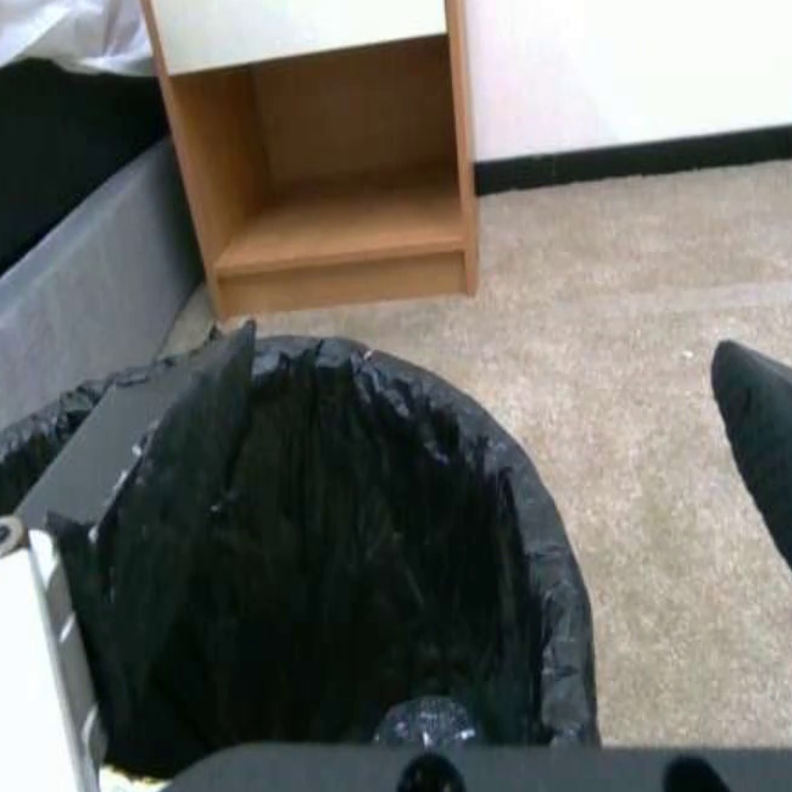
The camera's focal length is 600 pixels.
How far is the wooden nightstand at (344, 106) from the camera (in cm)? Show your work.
Physical size: about 39.8 cm
Edges: (170, 119), (468, 98)
Apparent size = sqrt((468 - 170)^2 + (119 - 98)^2) = 299 px
Depth = focal length * physical size / apparent size = 600 * 39.8 / 299 = 79.9 cm
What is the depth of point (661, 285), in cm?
82.3
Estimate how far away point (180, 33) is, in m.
0.74
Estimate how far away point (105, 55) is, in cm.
74.4
